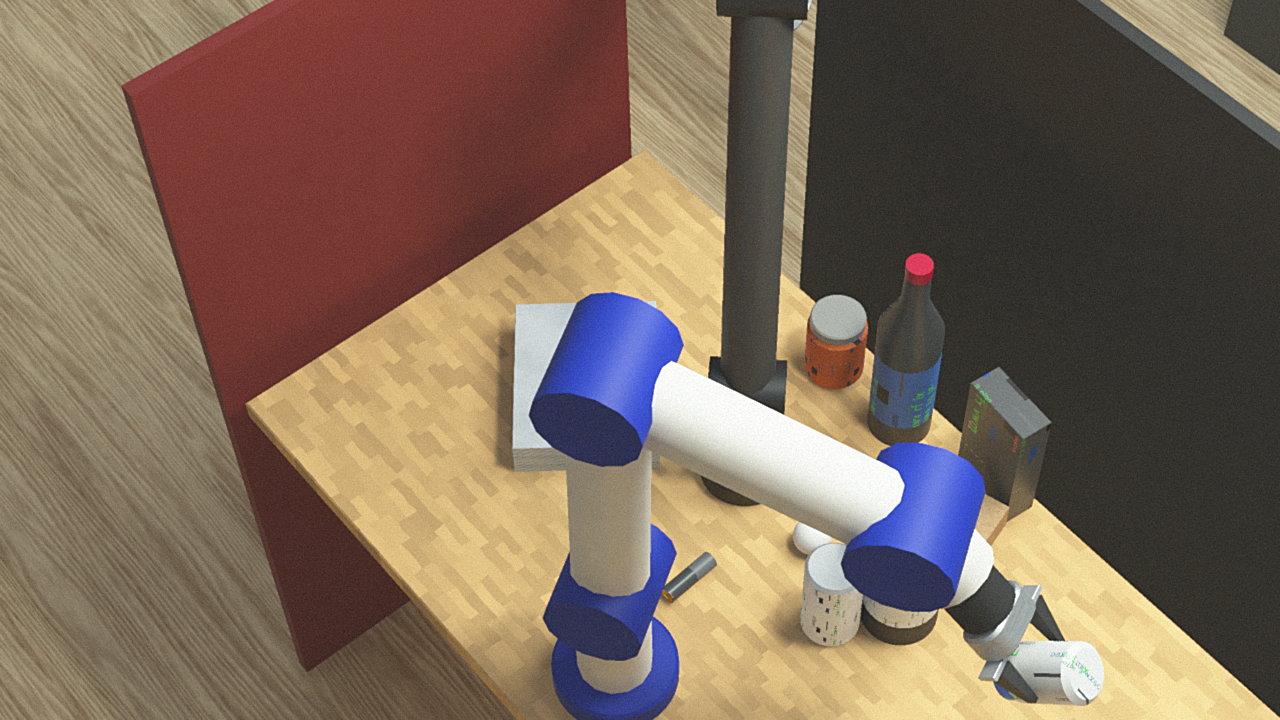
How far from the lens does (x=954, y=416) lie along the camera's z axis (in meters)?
3.27

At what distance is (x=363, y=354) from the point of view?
105.83 inches

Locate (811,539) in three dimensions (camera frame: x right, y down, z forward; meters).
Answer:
(0.194, 0.203, 2.474)

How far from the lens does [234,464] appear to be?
3.48 metres

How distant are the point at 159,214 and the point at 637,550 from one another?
1899 millimetres

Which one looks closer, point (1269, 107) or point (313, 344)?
point (313, 344)

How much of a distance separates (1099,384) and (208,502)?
1414 mm

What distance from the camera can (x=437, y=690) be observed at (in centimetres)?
324.0

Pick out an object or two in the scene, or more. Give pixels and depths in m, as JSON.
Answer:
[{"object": "jar", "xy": [1058, 672], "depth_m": 2.059}, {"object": "box", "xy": [1004, 440], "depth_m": 2.424}]

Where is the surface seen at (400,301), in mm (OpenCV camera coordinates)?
(-308, -75, 2804)

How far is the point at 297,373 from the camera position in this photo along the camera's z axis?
2.67 m

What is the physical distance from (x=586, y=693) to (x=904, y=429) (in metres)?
0.50

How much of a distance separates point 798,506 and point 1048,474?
1.26 meters

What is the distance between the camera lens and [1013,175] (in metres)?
2.79

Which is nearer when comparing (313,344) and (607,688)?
(607,688)

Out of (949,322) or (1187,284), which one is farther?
(949,322)

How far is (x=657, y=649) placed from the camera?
2.40 metres

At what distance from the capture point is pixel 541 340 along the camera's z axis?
8.635ft
